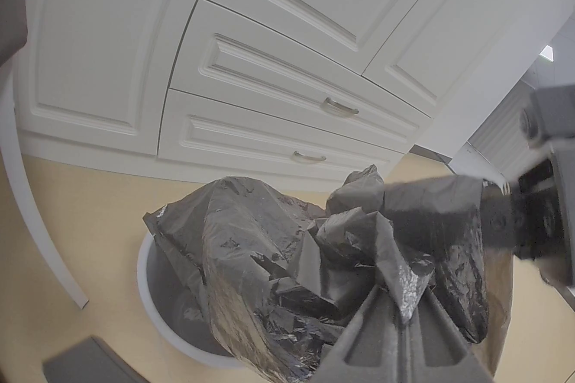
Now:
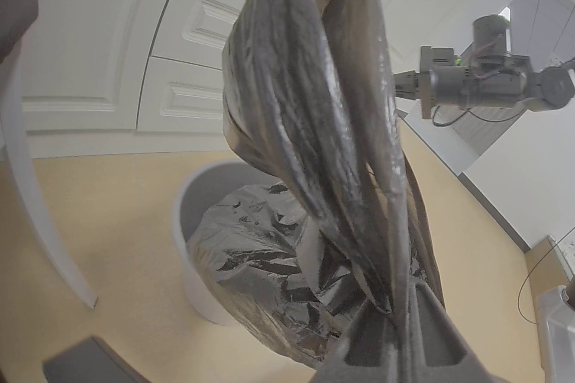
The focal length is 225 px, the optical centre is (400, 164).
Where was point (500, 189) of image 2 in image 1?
hidden
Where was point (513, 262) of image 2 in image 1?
[561, 325]
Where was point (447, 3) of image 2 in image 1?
[479, 38]
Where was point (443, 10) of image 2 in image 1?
[476, 46]
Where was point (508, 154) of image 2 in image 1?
hidden
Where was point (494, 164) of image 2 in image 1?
hidden
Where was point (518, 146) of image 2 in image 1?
hidden
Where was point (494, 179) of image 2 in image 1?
hidden
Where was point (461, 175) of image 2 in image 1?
hidden
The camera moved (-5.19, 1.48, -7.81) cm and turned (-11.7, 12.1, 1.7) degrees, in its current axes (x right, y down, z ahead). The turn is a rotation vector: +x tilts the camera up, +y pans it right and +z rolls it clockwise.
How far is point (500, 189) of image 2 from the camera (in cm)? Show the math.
Match in image 1: hidden, so can't triangulate
Depth ≈ 217.9 cm
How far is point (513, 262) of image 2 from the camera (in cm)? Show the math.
Match in image 1: (561, 325)
Lens distortion: too large to triangulate
Depth ≈ 162.8 cm
